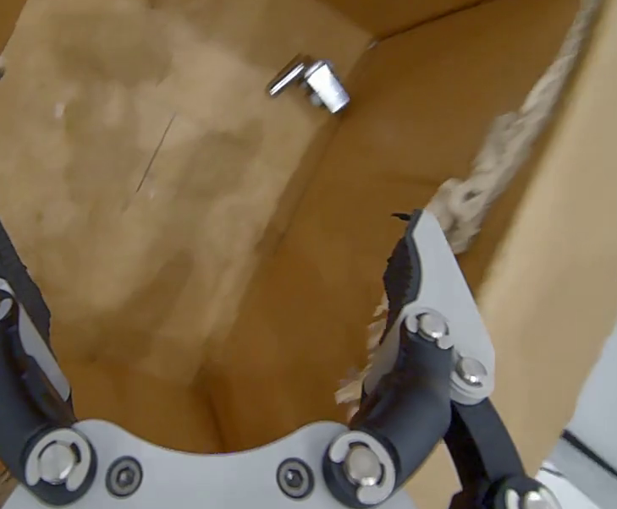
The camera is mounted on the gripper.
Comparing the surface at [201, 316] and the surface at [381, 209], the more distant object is the surface at [201, 316].
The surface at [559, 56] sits 16.5 centimetres from the camera.
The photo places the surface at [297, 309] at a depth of 25.1 centimetres.
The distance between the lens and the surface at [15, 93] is 20.2 centimetres.
